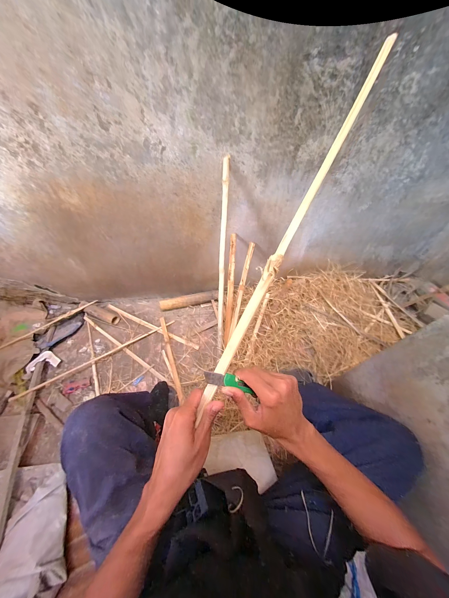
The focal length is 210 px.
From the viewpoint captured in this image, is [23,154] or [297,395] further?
[23,154]

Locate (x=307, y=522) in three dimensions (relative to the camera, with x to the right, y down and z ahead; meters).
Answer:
(0.178, 0.478, 0.442)

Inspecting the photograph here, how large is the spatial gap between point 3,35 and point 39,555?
130.5 cm

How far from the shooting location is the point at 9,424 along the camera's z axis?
83.7 centimetres

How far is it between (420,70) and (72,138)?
0.955m

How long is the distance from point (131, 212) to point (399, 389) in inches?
39.69

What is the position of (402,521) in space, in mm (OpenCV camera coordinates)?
(262, 327, 304)

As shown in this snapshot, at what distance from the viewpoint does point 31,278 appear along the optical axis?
1.050m

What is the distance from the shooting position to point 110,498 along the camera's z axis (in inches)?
15.24

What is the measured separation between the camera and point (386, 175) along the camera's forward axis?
753 mm

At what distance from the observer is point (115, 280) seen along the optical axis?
1.104 metres

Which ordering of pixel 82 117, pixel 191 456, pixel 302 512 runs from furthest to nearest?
pixel 82 117 → pixel 302 512 → pixel 191 456

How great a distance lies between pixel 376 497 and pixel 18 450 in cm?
113.6

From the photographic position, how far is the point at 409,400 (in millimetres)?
500

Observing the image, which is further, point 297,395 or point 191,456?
point 297,395

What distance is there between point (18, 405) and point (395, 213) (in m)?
1.862

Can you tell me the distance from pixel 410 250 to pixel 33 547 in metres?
1.849

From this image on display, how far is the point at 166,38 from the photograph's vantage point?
1.518 ft

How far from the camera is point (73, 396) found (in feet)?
3.053

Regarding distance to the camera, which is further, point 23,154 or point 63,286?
point 63,286

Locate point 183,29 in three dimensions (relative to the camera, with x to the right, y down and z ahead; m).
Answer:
(-0.090, -0.598, 0.457)

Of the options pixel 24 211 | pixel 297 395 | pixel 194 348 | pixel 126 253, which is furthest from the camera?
pixel 194 348

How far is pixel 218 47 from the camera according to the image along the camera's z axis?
48.4cm
